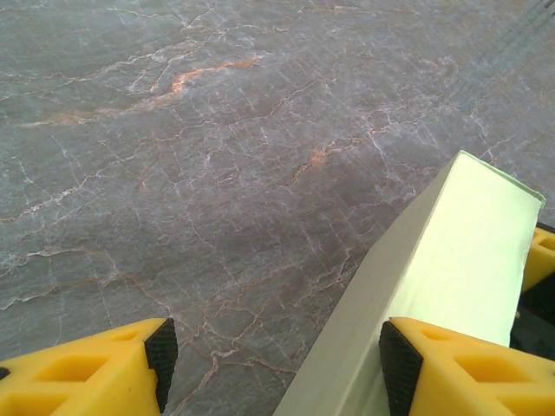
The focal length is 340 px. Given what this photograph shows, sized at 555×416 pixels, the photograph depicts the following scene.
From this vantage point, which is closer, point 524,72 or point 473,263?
point 473,263

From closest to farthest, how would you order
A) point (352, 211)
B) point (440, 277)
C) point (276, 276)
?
1. point (440, 277)
2. point (276, 276)
3. point (352, 211)

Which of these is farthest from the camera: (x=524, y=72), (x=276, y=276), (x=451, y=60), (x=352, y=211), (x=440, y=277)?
(x=524, y=72)

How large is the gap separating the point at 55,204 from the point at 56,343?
70 millimetres

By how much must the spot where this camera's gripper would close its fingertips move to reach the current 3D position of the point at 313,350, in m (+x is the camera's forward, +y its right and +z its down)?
(0.085, 0.020, 0.040)

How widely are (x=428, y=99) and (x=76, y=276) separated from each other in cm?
33.8

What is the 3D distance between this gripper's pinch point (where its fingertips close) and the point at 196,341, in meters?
0.093

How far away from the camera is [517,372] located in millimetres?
63

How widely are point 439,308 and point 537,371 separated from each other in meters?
0.045

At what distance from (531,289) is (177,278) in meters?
0.185

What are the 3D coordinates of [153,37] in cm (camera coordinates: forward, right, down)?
(25.5, -9.0, -12.9)

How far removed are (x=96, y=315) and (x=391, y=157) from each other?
9.34 inches

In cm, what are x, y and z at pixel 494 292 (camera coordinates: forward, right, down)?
(11.5, 7.5, 2.8)

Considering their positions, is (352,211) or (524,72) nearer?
(352,211)

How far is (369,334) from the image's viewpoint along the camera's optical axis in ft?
0.338

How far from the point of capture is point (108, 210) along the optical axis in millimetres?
187

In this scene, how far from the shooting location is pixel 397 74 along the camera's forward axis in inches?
13.40

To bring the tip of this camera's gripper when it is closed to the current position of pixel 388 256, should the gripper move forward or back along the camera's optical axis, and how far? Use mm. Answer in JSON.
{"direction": "forward", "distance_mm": 57}

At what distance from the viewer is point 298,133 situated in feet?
0.850

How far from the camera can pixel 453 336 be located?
0.252ft

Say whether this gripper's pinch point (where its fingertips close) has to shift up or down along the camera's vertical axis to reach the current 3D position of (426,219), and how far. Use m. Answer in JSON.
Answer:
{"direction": "up", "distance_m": 0.031}

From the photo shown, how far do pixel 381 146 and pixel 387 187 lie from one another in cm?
4.0

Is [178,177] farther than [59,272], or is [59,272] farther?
[178,177]

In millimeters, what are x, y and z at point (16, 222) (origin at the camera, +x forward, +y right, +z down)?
(169, -129, 7)

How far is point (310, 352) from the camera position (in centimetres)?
18.3

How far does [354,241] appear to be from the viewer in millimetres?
231

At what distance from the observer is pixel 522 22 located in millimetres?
521
